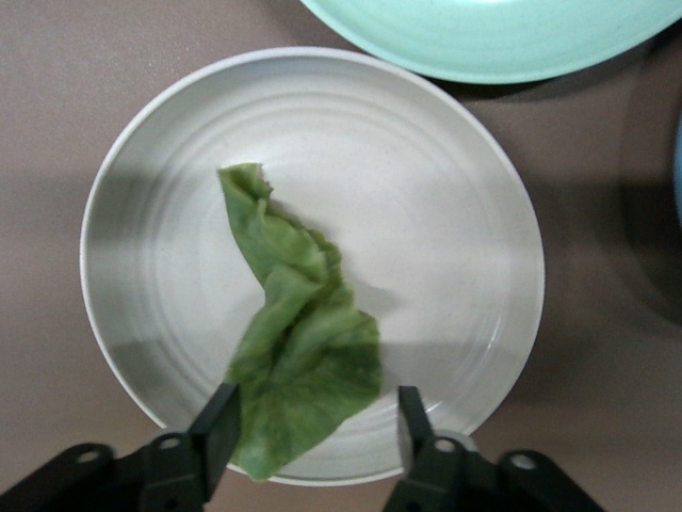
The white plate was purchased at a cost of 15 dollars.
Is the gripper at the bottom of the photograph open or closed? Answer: The gripper is open.
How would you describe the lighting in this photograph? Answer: The lighting is somewhat dim and uneven, with soft shadows across the scene.
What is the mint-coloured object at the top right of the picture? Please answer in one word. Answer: Plate
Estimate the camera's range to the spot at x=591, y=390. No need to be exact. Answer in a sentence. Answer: The camera is 21 cm from the spot at x=591, y=390.
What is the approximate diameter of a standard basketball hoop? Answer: About 46 centimetres (18 inches)
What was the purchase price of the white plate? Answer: 15 dollars
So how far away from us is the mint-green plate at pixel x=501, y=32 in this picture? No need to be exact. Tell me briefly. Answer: Depth: 15 cm.
